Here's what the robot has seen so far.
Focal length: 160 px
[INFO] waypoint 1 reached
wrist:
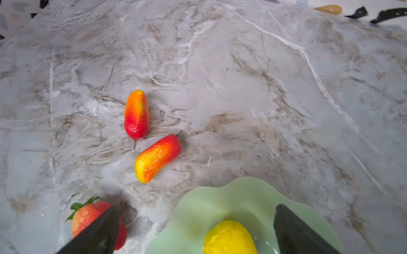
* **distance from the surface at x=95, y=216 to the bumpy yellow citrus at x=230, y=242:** 17.2 cm
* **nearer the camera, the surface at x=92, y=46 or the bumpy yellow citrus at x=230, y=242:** the bumpy yellow citrus at x=230, y=242
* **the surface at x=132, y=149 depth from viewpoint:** 28.1 cm
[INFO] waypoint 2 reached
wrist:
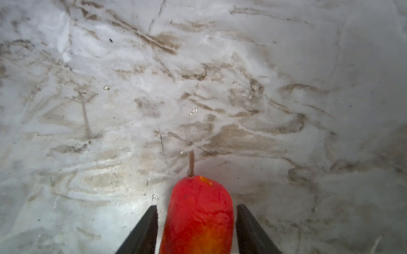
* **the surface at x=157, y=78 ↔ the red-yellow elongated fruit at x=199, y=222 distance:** 8.7 cm
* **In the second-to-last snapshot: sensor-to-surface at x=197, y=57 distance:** 34.2 cm
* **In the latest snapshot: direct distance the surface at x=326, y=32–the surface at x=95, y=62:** 16.1 cm
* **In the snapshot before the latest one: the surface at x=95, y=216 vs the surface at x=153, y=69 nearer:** the surface at x=95, y=216
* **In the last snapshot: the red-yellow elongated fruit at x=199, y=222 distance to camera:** 8.2 cm
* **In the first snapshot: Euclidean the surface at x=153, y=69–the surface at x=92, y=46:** 17.8 cm
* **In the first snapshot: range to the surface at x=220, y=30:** 36.5 cm
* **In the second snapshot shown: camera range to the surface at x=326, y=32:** 10.9 cm
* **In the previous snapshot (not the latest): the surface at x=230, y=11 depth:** 38.4 cm
